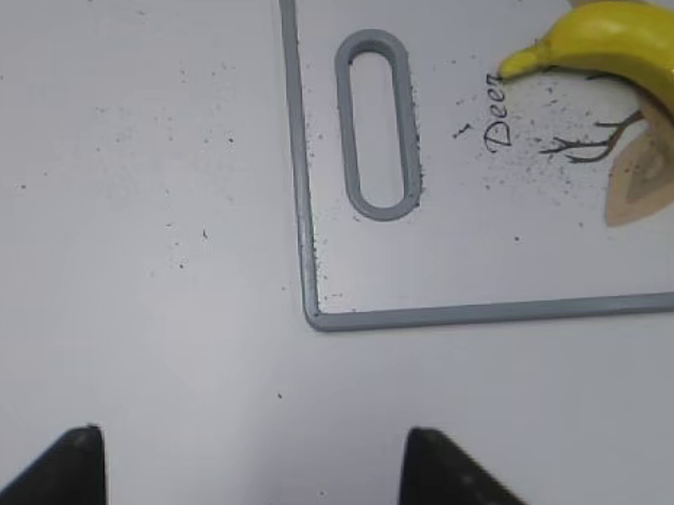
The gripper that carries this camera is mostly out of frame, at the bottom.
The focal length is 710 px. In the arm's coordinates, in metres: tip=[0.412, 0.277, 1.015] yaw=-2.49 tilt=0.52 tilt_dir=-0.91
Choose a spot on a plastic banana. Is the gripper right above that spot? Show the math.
Plastic banana: at (639, 42)
Spot straight below the gripper: (246, 433)
Error right in the image ~ 0.195 m
Error up in the image ~ 0.198 m
Image right, in the arm's axes = (cos(yaw), sin(yaw)) = (cos(-2.49), sin(-2.49)) = (-0.795, -0.606)
Image up, in the arm's axes = (-sin(yaw), cos(yaw)) = (0.606, -0.795)
Move = error right * image right + error up * image up = 0.195 * (-0.795, -0.606) + 0.198 * (0.606, -0.795) = (-0.035, -0.276) m
Target = tip + move = (0.412, 0.277) + (-0.035, -0.276) = (0.377, 0.001) m
Length of the move = sqrt((-0.035)**2 + (-0.276)**2) = 0.278 m
Lined up (within 0.02 m)? 0.278 >= 0.02, so no
